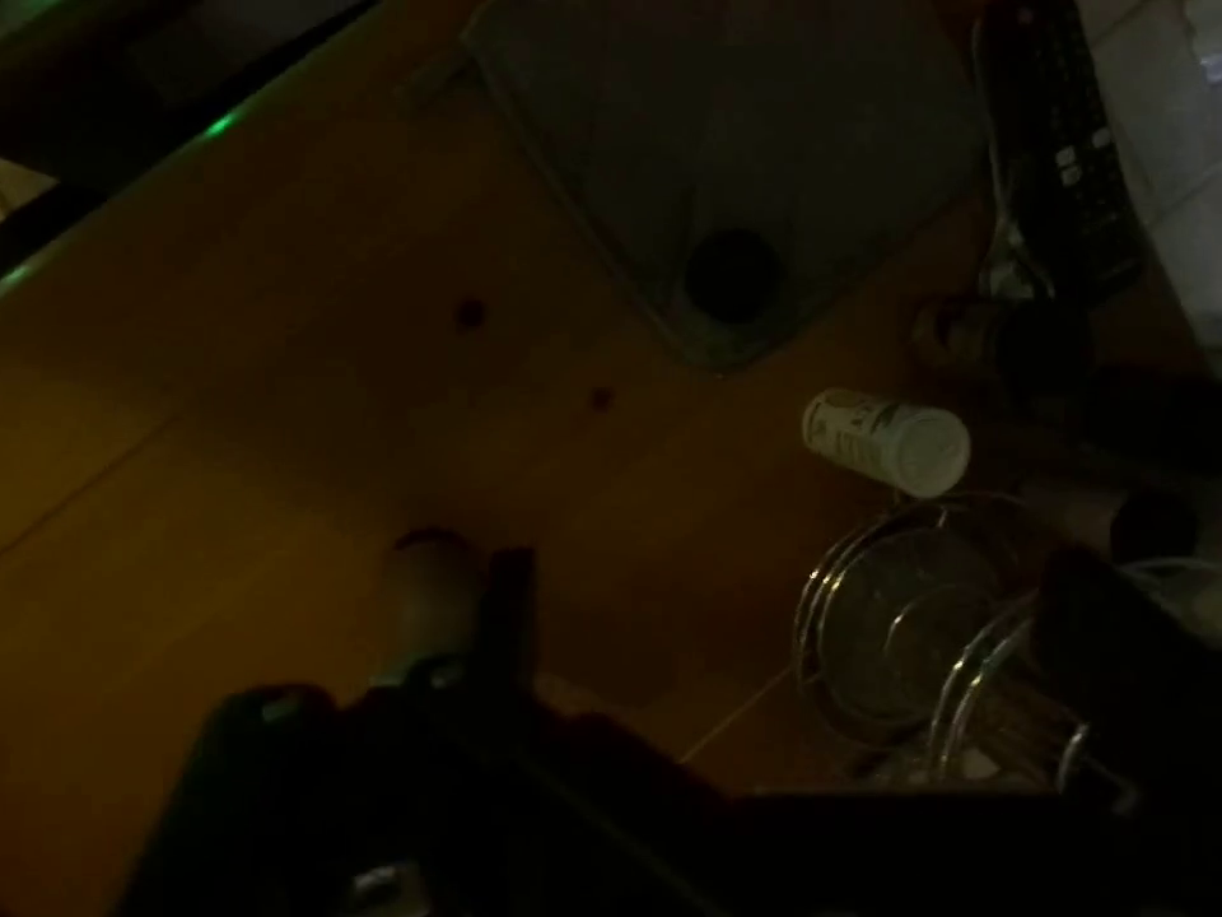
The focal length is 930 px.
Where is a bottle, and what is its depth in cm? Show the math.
Pixel: (896, 441)
Edge pixels: (878, 478), (893, 401)
Size in the image = √((893 − 878)² + (478 − 401)²) = 78 px
True size ≈ 3.7 cm
Distance = focal length × true size / size in the image = 930 × 3.7 / 78 = 44.1 cm
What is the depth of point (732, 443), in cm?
48.9
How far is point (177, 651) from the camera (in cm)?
43.8
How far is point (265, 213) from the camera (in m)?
0.41
